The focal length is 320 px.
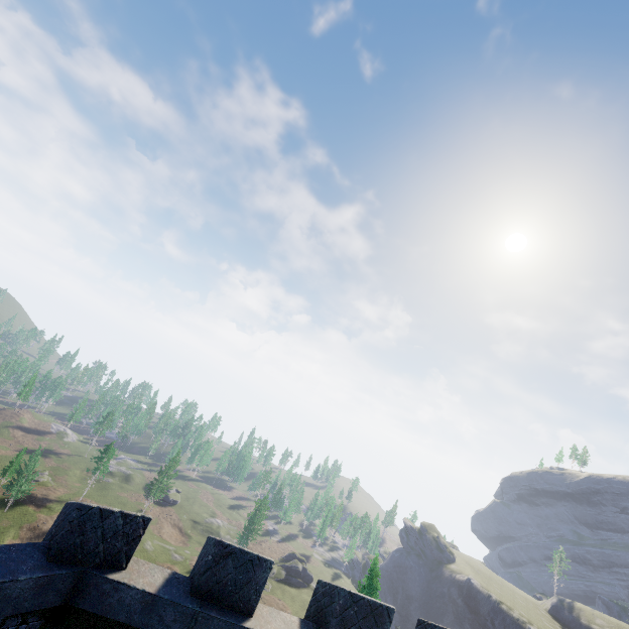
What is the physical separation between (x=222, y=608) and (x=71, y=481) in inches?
3605

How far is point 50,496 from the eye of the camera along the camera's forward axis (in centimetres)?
6284

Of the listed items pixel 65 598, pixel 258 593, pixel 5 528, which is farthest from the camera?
pixel 5 528

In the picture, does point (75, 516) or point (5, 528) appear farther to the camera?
point (5, 528)

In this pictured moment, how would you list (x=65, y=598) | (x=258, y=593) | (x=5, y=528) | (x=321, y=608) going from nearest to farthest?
(x=65, y=598), (x=258, y=593), (x=321, y=608), (x=5, y=528)

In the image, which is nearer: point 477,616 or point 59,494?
point 59,494

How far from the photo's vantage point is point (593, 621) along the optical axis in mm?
73875

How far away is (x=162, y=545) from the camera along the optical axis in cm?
6635

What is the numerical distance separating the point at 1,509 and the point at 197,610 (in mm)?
74112

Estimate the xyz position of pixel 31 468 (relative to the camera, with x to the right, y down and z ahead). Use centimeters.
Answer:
(-4832, 2636, 5550)

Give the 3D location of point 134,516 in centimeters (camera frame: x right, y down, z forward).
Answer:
(-350, 394, 629)

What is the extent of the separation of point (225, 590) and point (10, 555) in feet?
12.3

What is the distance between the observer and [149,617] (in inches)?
229

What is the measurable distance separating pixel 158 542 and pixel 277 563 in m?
27.8

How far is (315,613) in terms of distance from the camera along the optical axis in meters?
7.50

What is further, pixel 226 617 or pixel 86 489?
pixel 86 489

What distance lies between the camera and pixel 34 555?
5.56 meters

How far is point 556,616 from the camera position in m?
78.5

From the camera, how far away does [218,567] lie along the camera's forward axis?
21.3 ft

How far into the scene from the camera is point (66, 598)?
5575 millimetres

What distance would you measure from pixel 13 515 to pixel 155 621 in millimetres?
73047

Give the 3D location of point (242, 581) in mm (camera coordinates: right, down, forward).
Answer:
(-1462, 5438, 6546)

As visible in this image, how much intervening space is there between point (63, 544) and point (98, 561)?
727 mm
